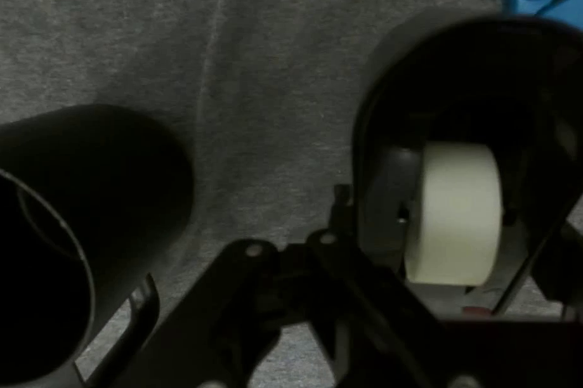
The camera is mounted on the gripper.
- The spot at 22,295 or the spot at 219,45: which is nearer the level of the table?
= spot at 219,45
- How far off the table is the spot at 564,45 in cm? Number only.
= 12.8
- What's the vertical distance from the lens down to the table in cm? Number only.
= 22.6
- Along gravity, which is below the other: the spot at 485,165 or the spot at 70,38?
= spot at 70,38
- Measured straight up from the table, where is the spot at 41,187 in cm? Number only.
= 10.0
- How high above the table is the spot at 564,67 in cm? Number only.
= 12.6
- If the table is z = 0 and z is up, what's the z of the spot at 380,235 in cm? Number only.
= 10.7
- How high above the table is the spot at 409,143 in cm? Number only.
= 11.6
